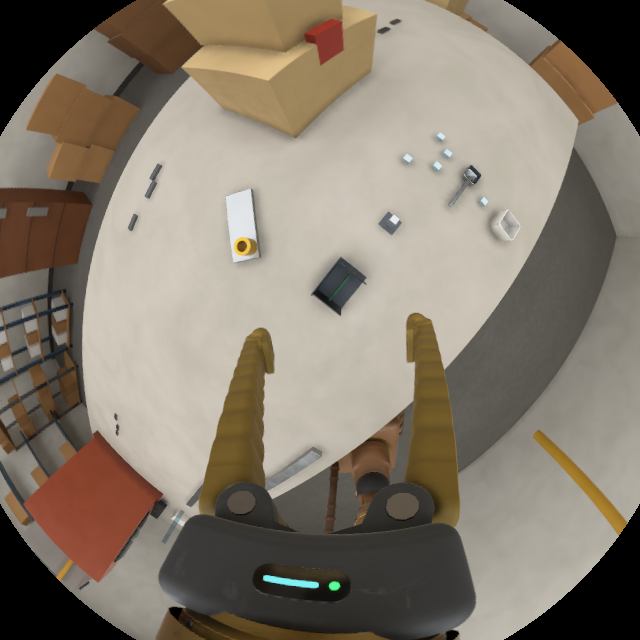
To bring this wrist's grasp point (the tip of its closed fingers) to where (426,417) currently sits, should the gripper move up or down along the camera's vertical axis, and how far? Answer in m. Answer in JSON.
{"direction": "down", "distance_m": 0.021}

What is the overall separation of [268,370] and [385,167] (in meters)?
0.630

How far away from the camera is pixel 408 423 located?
1.691m

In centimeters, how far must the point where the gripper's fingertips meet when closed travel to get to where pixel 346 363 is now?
47.1

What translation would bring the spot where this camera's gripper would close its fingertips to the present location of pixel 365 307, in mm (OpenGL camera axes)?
(112, 56, -401)

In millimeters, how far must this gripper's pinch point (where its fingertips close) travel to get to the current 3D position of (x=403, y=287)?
449

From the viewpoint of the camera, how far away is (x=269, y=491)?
0.933m

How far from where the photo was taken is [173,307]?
708mm

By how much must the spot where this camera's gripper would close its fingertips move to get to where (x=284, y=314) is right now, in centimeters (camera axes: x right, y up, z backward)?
(-12.7, 3.6, -43.4)

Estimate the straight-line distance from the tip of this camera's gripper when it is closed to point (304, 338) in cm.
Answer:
45.3

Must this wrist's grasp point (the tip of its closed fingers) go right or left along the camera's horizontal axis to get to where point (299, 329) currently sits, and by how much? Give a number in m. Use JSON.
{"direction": "left", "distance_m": 0.082}

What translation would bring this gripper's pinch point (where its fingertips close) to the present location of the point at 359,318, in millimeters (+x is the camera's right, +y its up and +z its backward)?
(96, 24, -411)

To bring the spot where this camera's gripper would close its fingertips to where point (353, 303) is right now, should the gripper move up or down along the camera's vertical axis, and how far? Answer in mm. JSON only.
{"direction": "up", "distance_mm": 67}

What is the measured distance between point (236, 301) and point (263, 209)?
0.978 ft

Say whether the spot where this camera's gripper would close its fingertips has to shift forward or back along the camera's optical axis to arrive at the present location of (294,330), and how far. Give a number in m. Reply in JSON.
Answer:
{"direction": "forward", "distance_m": 0.443}

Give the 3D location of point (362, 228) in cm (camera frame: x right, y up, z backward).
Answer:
(11.9, 25.5, -57.7)

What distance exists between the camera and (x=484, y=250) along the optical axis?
0.541 meters

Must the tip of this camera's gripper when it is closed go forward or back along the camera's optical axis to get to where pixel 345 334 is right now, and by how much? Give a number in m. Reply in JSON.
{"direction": "forward", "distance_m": 0.428}

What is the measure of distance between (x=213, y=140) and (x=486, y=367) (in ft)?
7.442

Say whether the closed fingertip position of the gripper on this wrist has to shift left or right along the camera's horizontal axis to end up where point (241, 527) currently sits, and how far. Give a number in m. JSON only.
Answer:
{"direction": "left", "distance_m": 0.038}
